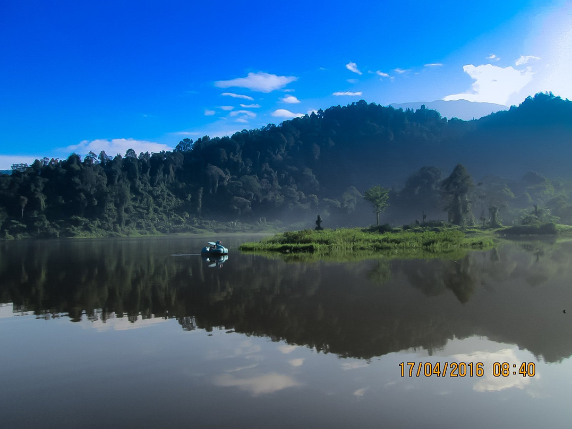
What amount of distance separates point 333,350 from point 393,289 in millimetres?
7056

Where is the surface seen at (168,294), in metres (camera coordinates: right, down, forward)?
(-4.54, 3.08, 15.00)

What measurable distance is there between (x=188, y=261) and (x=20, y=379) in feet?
69.4

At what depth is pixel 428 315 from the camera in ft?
35.0

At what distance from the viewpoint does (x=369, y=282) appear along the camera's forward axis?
1611 centimetres

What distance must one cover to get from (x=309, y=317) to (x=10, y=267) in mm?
25386

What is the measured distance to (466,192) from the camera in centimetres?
7140

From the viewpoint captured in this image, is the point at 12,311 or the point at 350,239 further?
the point at 350,239

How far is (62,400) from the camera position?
241 inches

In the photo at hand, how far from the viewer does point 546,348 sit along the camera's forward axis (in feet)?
27.1

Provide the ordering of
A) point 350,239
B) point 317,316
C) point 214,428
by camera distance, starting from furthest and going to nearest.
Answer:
1. point 350,239
2. point 317,316
3. point 214,428

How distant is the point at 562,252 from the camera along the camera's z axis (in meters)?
29.5

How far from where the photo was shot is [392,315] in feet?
35.3

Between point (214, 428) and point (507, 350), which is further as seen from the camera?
point (507, 350)

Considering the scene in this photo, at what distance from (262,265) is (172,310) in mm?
11343

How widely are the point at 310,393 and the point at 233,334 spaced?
3.72m

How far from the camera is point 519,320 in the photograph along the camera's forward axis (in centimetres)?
1014

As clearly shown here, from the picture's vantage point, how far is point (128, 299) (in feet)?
47.1

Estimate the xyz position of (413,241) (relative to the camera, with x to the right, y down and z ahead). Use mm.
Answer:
(11154, 2398, 33977)

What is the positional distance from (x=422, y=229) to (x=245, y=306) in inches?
1748

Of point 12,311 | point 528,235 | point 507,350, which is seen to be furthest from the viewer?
point 528,235

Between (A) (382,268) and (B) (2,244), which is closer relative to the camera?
(A) (382,268)

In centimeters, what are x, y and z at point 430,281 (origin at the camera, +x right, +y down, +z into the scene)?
(603, 278, 1622)
